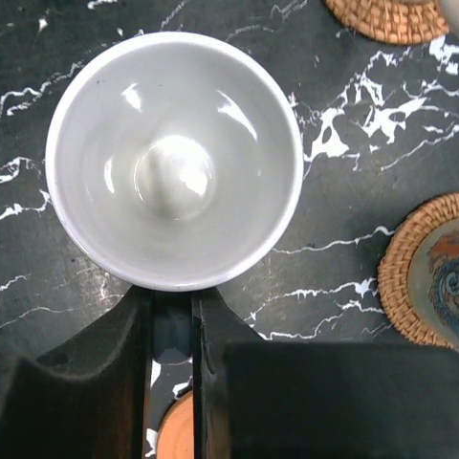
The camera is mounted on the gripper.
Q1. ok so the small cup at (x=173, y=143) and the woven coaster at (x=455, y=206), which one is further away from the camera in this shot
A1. the woven coaster

